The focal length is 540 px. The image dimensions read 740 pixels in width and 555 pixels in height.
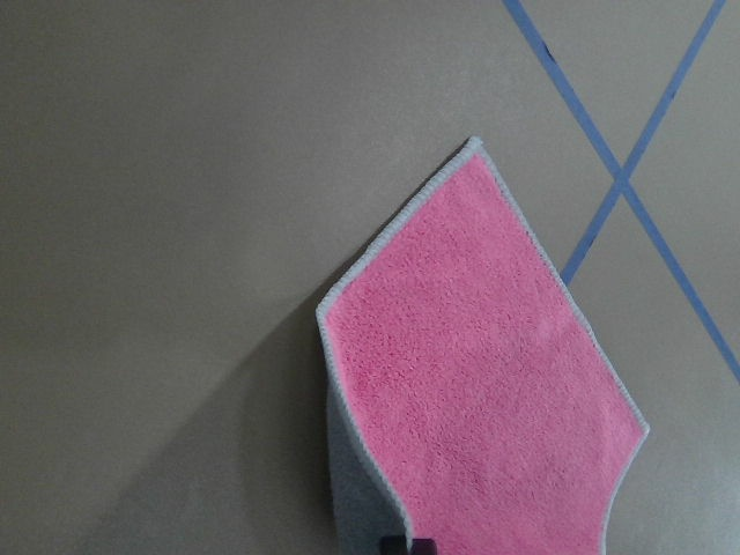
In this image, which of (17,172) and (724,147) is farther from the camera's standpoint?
(724,147)

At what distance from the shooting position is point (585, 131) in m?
0.321

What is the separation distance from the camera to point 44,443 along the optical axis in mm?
186

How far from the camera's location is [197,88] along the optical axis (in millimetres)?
205

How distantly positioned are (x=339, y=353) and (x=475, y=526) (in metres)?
0.130

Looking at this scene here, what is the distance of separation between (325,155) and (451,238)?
0.077 meters

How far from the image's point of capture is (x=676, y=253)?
38.2cm

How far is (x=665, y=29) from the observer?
1.173 ft

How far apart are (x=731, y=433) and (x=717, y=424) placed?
0.026m

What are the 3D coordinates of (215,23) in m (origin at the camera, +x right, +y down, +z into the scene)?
(-0.060, -0.099, 0.207)

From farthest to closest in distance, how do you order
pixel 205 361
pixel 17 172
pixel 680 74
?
pixel 680 74, pixel 205 361, pixel 17 172

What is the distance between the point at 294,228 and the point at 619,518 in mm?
308

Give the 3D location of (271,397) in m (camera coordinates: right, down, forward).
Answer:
(-0.042, 0.050, 0.228)

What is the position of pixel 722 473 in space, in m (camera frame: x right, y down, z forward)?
(0.289, 0.159, 0.438)

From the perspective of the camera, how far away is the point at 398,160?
0.254 meters

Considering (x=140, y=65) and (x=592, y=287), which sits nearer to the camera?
(x=140, y=65)

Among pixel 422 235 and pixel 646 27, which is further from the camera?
pixel 646 27

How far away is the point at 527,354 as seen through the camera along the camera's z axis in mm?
301

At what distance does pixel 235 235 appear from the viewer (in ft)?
0.710

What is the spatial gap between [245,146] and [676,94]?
312 millimetres

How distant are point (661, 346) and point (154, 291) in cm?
34.0

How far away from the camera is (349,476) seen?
0.749 ft

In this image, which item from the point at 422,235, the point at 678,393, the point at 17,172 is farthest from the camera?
the point at 678,393
